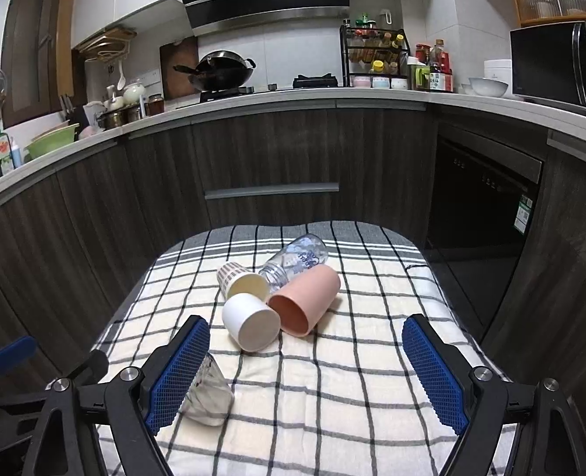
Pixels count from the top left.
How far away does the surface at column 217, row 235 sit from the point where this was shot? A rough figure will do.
About 672 millimeters from the camera.

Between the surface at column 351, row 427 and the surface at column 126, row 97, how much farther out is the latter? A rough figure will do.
Roughly 1033 millimeters.

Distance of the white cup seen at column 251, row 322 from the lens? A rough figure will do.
That's 329 millimeters.

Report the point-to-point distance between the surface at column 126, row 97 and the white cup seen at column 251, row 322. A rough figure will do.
About 1676 millimeters apart.

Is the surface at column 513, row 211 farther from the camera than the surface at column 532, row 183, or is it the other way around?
The surface at column 513, row 211 lies farther out.

